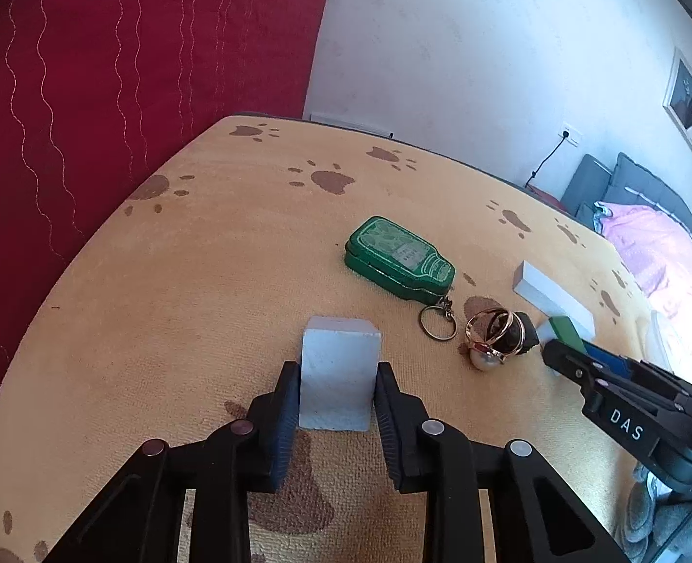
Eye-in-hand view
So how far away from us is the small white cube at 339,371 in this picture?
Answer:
about 4.4 inches
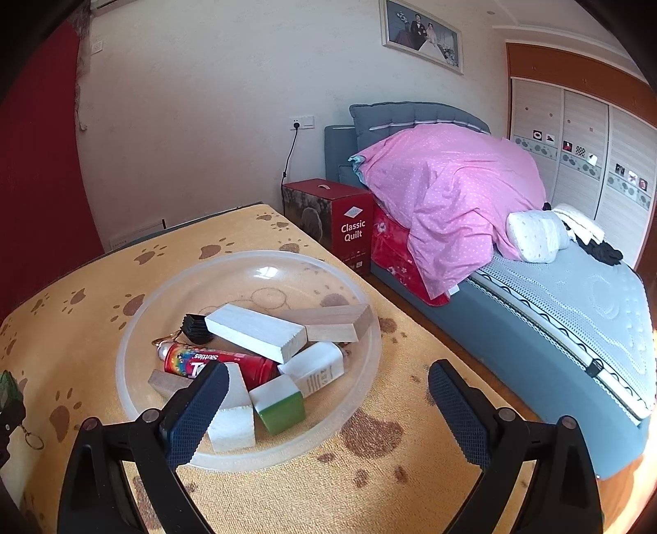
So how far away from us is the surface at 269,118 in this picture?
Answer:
about 49.2 inches
